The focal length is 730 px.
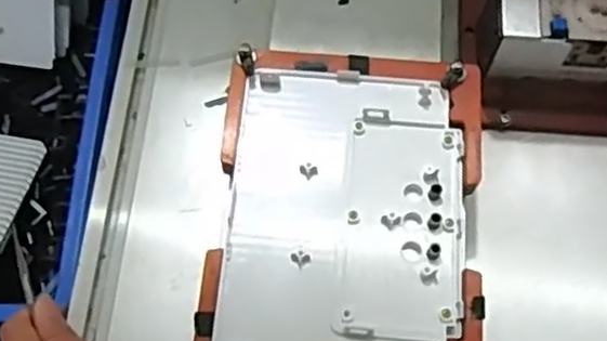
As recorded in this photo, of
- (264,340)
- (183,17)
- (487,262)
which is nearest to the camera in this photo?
(264,340)

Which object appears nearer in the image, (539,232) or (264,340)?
(264,340)

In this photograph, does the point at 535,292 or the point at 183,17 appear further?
the point at 183,17

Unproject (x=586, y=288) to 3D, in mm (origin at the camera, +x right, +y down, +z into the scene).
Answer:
(188, 78, 490)

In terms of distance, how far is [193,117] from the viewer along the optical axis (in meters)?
0.530

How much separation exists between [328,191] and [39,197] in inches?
11.67

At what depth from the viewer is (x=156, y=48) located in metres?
0.552

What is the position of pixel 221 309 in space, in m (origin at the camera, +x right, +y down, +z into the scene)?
(-0.046, 0.078, 0.412)

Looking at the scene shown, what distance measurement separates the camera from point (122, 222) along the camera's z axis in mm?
499

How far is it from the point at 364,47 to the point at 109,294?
0.243 metres

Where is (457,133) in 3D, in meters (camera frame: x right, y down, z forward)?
(0.096, -0.023, 0.460)

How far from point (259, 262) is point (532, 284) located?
19.2 cm

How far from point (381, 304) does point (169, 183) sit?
0.590ft

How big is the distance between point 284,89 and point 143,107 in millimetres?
124

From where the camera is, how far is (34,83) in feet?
2.229

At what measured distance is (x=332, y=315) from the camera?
41.1 centimetres

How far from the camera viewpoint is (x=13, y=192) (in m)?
0.599

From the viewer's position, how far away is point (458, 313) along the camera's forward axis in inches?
16.38

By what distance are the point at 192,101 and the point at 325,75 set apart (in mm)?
115

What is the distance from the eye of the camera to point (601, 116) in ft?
1.725

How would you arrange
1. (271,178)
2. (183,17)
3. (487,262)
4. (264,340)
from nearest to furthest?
(264,340) → (271,178) → (487,262) → (183,17)

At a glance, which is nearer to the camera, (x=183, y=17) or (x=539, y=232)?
(x=539, y=232)

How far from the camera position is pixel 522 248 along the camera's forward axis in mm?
498
